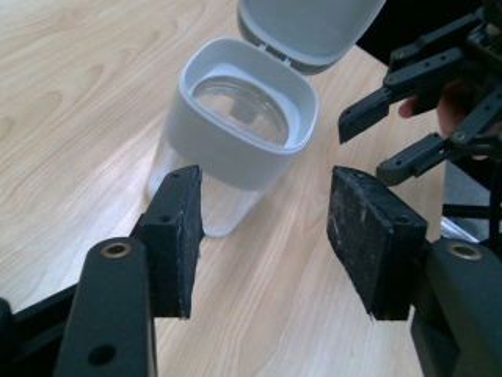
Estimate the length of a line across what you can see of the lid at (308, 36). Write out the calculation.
Actual size ~ 6.8 cm
Edges: (243, 36), (360, 36)
Size in pixels = 360 - 243 = 117 px
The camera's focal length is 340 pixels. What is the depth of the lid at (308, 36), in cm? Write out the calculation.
Depth = focal length * actual size / size in pixels = 340 * 6.8 / 117 = 19.8 cm
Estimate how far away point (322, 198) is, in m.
0.303
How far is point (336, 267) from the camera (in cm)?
26.8
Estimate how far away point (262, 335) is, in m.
0.218
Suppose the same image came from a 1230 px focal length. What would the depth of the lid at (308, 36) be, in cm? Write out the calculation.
Depth = focal length * actual size / size in pixels = 1230 * 6.8 / 117 = 71.5 cm
